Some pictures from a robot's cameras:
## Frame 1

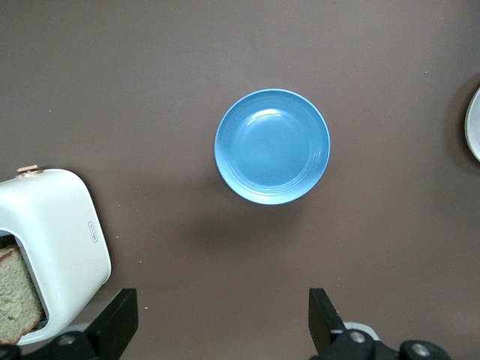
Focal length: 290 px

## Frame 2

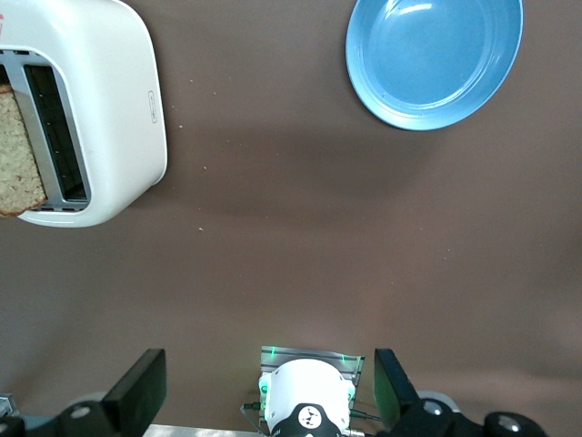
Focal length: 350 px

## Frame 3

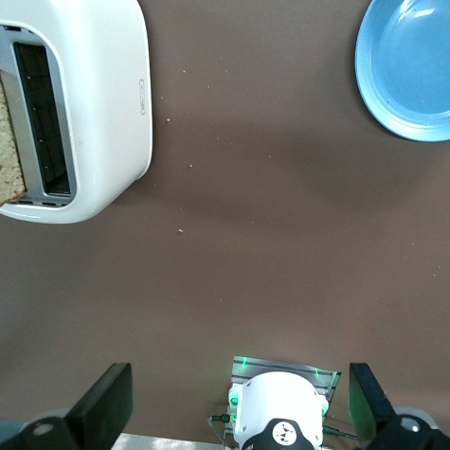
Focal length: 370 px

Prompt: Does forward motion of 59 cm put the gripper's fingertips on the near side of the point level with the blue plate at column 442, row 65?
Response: nope

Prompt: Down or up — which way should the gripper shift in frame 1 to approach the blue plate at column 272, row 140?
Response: up

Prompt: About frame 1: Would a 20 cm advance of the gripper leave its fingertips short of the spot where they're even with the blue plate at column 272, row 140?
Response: yep

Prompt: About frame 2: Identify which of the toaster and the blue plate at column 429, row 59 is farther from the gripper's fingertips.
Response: the blue plate

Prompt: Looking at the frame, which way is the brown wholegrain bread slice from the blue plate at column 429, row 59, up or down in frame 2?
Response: down

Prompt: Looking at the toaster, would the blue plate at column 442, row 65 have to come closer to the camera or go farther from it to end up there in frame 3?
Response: closer

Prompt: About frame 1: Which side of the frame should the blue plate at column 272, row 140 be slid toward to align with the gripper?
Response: left

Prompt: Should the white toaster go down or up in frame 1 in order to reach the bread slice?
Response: down

